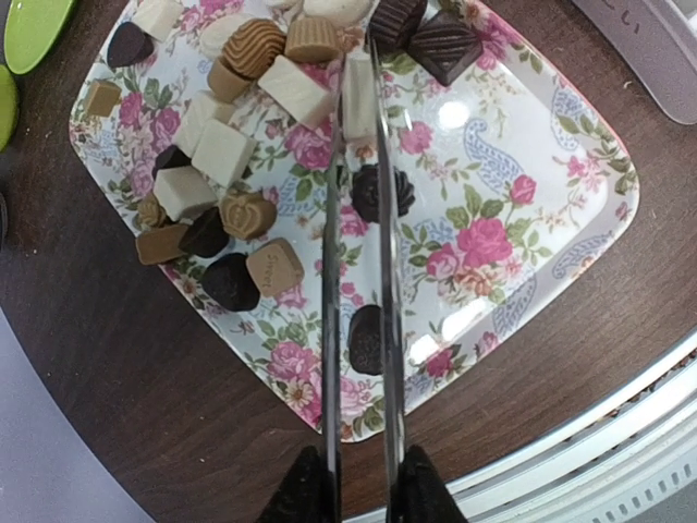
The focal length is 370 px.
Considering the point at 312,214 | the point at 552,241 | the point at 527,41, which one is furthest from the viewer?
the point at 312,214

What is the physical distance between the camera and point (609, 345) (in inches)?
6.46

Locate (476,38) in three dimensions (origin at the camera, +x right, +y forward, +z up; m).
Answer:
(0.050, 0.127, 0.098)

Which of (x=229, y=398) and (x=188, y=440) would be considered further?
(x=188, y=440)

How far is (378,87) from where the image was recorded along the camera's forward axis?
0.438 ft

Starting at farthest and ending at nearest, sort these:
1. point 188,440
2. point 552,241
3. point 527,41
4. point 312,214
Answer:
point 188,440 > point 312,214 > point 552,241 > point 527,41

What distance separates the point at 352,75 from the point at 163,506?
1.467 ft

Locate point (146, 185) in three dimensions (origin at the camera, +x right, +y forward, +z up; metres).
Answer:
(-0.135, 0.204, 0.055)

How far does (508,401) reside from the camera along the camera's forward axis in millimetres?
186

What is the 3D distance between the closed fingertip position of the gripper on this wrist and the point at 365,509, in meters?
0.189

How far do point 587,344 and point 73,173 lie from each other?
37.7 centimetres

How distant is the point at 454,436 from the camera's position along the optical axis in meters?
0.200

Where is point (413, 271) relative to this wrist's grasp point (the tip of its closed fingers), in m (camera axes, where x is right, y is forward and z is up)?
(0.026, 0.081, 0.053)

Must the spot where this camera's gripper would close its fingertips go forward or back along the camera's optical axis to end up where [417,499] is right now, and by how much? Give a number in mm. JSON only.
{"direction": "back", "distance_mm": 27}

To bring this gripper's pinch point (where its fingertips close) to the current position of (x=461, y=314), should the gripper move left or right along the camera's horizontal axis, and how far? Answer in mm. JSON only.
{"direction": "right", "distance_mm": 50}

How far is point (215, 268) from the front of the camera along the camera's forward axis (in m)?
0.185

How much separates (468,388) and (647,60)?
0.191 meters

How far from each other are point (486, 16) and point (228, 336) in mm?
209

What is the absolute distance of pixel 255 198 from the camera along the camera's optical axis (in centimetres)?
17.5

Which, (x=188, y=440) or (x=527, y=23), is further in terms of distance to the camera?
(x=188, y=440)

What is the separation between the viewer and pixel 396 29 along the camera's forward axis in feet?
0.421

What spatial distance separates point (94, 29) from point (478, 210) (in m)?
0.310

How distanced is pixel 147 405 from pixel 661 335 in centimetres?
37.8

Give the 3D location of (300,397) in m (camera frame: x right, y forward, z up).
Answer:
(-0.033, 0.201, -0.072)

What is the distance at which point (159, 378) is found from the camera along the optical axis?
253 mm

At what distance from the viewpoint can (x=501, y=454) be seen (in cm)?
19.6

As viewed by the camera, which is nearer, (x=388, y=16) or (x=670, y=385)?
(x=388, y=16)
